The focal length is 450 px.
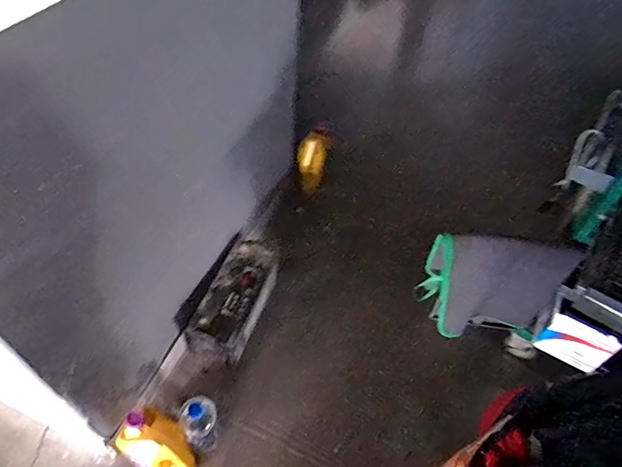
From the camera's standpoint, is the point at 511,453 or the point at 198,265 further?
the point at 198,265

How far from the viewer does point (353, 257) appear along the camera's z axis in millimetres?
1646

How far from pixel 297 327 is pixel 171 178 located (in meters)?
0.69

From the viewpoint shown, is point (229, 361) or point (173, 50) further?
point (229, 361)

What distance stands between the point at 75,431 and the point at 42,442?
9.9 cm

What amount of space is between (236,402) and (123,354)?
411mm

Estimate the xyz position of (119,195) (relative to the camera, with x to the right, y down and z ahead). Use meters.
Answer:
(-0.596, -0.117, 1.404)

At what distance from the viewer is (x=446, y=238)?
1.28 metres

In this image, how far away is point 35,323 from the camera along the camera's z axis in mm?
1192

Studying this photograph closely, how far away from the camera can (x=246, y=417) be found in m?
1.49

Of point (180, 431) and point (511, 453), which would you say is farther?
point (180, 431)

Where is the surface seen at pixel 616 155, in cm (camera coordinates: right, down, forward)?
(79.4, -20.1, 117.3)

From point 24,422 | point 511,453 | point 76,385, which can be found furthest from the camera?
point 24,422

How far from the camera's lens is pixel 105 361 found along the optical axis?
1.32 meters

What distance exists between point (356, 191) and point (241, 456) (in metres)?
1.07

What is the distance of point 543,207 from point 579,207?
8.2cm

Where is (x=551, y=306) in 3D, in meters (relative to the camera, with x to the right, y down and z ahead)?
(0.737, 0.223, 1.383)

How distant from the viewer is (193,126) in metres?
1.51

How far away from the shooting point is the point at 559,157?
4.438ft

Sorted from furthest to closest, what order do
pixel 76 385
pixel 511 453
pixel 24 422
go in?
pixel 24 422
pixel 76 385
pixel 511 453

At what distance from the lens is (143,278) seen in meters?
1.45

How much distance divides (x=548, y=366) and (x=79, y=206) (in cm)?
164.6

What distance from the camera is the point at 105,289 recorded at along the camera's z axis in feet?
4.43
